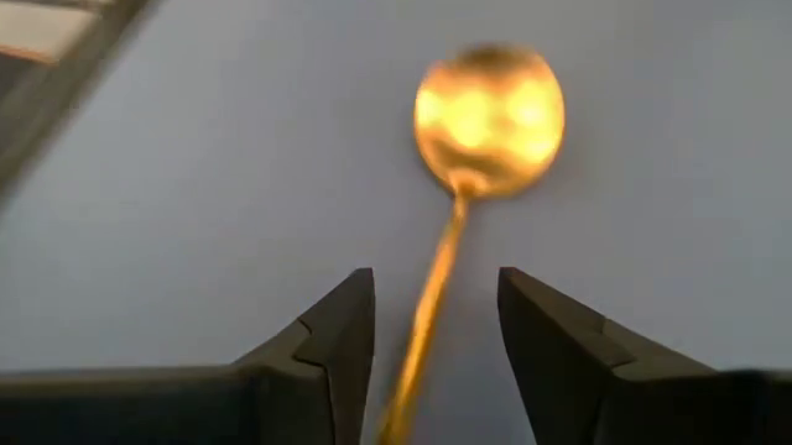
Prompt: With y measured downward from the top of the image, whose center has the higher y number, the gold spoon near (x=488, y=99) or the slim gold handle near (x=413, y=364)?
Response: The slim gold handle.

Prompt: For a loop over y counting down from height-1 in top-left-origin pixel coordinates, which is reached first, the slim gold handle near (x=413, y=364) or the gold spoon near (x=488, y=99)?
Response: The slim gold handle.

